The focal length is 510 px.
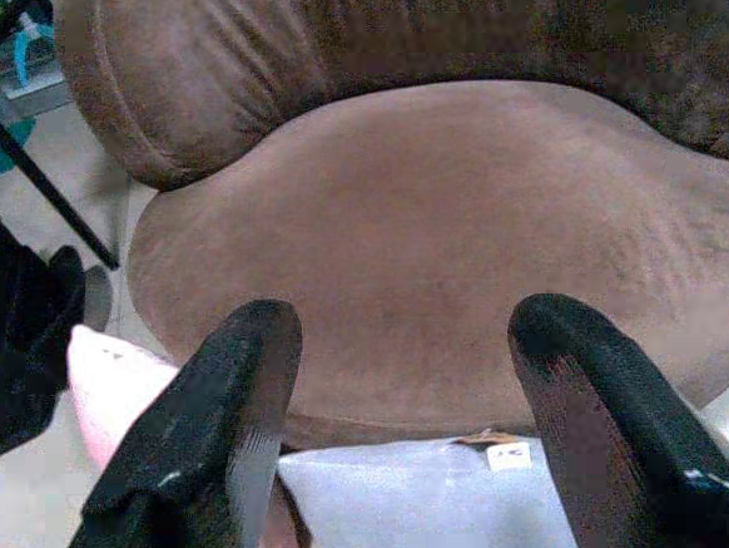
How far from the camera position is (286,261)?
1.751 feet

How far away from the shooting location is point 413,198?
0.55m

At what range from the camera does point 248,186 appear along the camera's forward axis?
2.120 ft

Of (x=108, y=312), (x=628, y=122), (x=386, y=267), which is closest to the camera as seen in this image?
(x=386, y=267)

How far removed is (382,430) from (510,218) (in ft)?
0.78

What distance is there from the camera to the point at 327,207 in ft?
1.86

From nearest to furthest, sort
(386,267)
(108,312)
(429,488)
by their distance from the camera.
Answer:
1. (429,488)
2. (386,267)
3. (108,312)

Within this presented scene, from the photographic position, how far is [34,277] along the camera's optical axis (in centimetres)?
112.0

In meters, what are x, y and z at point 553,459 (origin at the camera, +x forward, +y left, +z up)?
(0.089, -0.033, -0.032)

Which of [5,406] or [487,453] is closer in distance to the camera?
[487,453]

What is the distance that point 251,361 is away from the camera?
7.3 centimetres

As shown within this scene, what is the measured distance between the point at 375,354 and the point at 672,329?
0.844 feet

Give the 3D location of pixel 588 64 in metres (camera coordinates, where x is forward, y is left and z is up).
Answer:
(0.645, -0.284, 0.266)

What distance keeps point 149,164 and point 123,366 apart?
27.6 centimetres

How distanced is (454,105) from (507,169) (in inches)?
6.87

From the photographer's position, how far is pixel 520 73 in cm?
72.0

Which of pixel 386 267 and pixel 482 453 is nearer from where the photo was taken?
pixel 482 453

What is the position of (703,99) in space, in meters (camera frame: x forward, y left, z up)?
(0.518, -0.347, 0.179)

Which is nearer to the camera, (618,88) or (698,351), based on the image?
(698,351)

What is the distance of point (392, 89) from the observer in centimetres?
77.6

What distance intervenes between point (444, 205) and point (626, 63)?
11.37 inches

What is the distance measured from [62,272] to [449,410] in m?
1.06

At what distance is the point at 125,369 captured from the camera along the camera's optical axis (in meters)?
0.57
